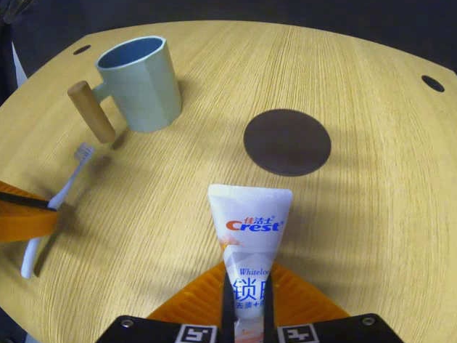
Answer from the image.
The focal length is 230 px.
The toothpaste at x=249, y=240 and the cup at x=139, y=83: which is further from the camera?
The cup

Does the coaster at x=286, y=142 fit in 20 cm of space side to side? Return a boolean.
True

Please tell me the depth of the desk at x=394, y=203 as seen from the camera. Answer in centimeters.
~17.8 cm

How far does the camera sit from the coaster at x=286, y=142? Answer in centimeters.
~21.6 cm

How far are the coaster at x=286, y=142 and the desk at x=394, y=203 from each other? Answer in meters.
~0.123 m

